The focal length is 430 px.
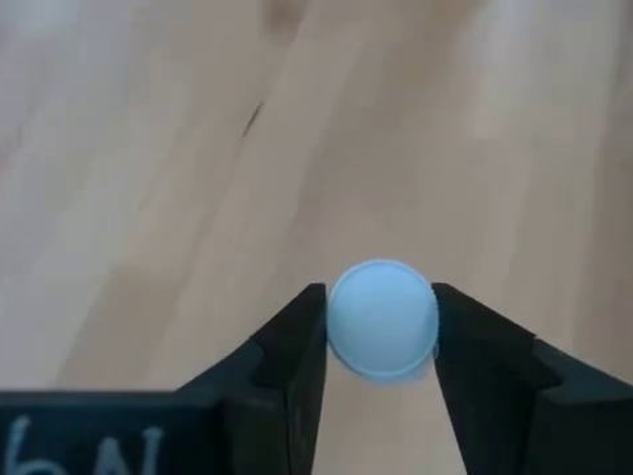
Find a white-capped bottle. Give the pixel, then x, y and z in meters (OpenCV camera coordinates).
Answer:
(381, 318), at (0.015, 0.018, 0.095)

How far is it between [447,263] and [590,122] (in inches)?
6.26

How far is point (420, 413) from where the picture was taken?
24.1 cm

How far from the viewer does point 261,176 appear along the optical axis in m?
0.286

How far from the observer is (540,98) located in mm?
306

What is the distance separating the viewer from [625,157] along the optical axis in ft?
0.956

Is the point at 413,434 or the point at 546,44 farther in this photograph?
the point at 546,44

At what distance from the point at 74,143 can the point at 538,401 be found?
31.5 cm

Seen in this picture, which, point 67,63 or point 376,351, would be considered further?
point 67,63

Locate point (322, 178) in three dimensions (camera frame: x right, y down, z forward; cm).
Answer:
(0.4, -3.9, 28.5)

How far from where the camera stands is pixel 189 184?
0.284 m

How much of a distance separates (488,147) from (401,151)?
63 millimetres

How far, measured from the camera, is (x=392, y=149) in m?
0.292

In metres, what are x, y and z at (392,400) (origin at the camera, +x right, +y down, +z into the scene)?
(0.044, 0.094, 0.243)

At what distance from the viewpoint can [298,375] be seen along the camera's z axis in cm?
6.7

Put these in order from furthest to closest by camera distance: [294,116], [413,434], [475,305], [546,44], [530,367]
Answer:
1. [546,44]
2. [294,116]
3. [413,434]
4. [475,305]
5. [530,367]

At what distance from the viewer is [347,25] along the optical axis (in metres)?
0.323

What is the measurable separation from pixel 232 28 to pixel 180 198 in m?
0.140
